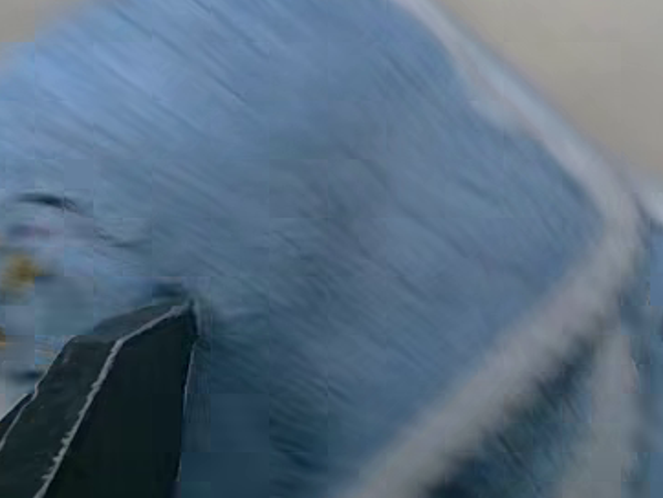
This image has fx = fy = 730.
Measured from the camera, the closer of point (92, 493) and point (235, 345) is point (92, 493).
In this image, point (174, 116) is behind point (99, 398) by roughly 67 mm.
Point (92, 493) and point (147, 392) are 17 mm apart.
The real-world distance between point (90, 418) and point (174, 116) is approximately 80 mm.
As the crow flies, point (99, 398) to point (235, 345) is 43 mm.
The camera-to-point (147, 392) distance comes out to 83 mm.
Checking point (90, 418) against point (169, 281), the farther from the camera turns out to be point (169, 281).
